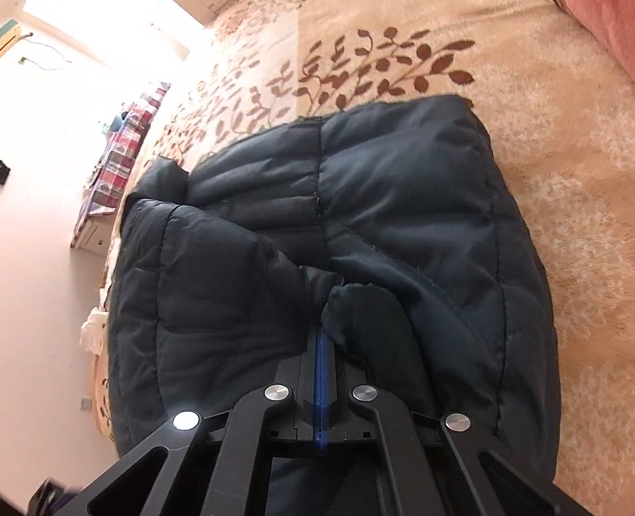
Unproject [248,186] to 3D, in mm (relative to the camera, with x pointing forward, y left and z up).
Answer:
(202, 49, 51)

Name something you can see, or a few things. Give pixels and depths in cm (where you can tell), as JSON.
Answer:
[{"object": "plaid cloth", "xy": [122, 161], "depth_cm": 138.2}, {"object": "dark navy padded jacket", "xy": [399, 200]}, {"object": "beige bedspread", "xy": [589, 189]}]

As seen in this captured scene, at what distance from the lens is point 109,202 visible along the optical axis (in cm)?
128.5

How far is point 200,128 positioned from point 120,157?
52.07 inches

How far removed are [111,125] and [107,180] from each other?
0.705 metres

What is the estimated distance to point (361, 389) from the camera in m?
0.078

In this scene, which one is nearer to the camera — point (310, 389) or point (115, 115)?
point (310, 389)

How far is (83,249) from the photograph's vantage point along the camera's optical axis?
147.8cm

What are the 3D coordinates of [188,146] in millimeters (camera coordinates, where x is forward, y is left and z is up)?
(505, 251, 218)

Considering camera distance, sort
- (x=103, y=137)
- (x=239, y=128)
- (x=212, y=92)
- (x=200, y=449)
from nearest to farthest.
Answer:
(x=200, y=449) → (x=239, y=128) → (x=212, y=92) → (x=103, y=137)

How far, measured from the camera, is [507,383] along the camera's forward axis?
0.087 metres

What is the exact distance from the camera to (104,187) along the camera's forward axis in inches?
49.91

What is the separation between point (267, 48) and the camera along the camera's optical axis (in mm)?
468

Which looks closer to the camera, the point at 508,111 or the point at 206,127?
the point at 508,111

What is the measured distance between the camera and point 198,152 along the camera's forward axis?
0.461 meters

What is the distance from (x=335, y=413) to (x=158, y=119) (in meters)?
1.075

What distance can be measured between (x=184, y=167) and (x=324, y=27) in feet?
1.125

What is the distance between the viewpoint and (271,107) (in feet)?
1.204
